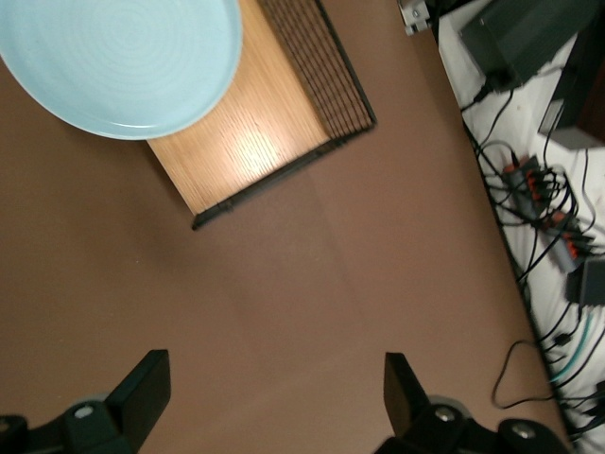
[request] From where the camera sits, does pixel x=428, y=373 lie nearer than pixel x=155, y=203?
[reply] no
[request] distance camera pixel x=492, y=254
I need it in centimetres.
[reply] 61.4
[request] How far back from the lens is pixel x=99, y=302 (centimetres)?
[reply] 47.3
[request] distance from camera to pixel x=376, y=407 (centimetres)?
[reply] 59.3
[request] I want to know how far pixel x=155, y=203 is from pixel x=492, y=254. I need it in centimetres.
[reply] 53.6
